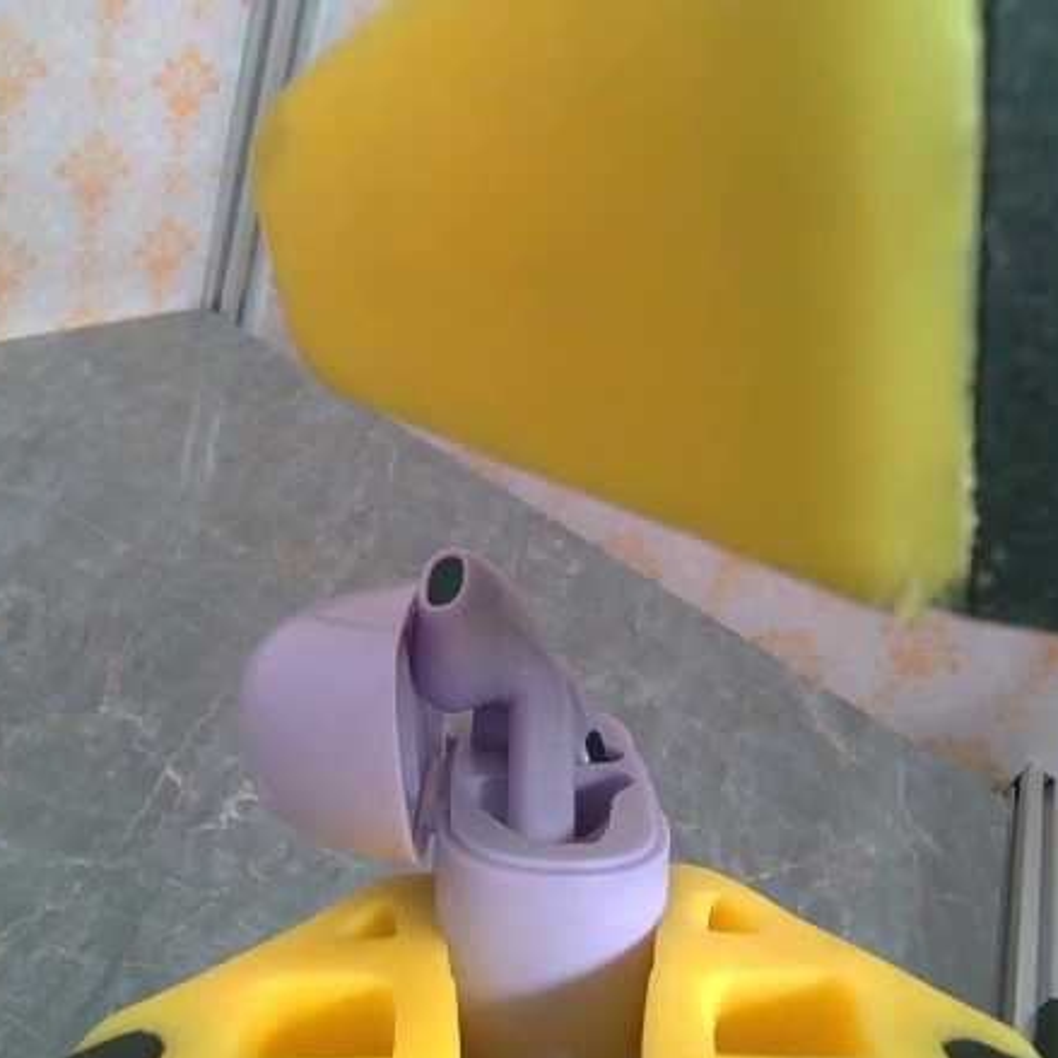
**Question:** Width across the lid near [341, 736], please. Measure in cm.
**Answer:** 1.7 centimeters.

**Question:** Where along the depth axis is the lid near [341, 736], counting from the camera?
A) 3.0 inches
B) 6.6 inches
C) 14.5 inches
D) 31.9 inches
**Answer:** A) 3.0 inches

